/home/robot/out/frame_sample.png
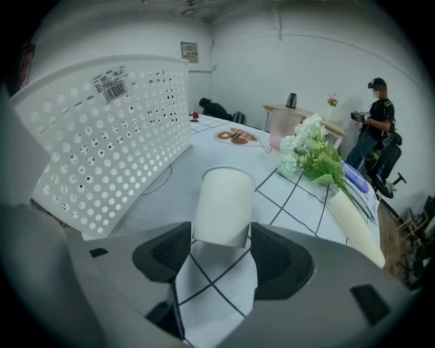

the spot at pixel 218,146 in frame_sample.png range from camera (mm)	289
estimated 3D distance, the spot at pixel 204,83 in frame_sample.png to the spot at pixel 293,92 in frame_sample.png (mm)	2219
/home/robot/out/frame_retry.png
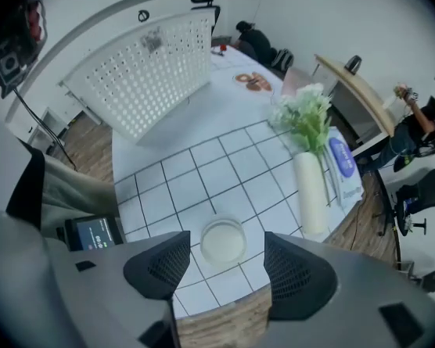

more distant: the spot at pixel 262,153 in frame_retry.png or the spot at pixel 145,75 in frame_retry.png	spot at pixel 262,153 in frame_retry.png
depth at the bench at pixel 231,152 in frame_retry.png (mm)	298
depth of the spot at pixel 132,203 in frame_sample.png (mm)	152
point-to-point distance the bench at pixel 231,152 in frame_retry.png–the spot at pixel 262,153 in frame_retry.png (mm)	82
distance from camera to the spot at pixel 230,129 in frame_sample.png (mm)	391
